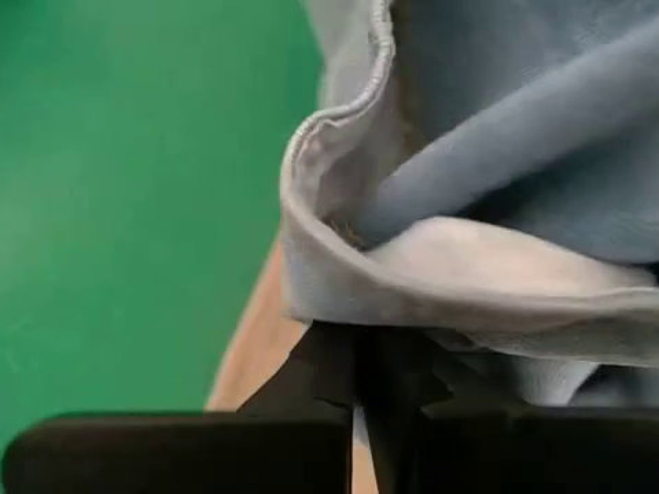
the camera and pixel column 198, row 179 more than 20 inches apart?

nope

In terms of distance to the camera, which is greater: pixel column 306, row 306 or pixel column 295, row 423?

pixel column 306, row 306

Identify the one closer to the camera: pixel column 223, row 220 or pixel column 298, row 358.

pixel column 298, row 358

From the camera, how far is pixel column 150, row 291, in inches? Leave out the unit.

13.4

What's the range from the camera to pixel column 17, row 183, in inches? Leave out the unit.

13.4

